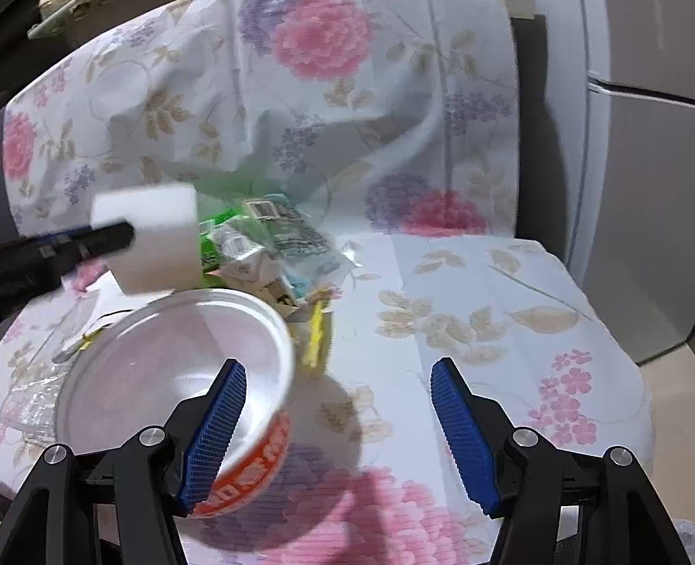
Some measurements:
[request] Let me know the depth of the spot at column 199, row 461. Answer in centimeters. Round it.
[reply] Looks like 7 centimeters.
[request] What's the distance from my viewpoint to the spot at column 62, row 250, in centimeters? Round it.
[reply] Depth: 12 centimeters.
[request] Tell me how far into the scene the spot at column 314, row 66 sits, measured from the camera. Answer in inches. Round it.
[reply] That's 13 inches.
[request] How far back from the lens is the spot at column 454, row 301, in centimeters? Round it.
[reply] Close to 29 centimeters.
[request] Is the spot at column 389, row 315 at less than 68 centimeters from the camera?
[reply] yes
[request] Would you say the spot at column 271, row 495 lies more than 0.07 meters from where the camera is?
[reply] yes
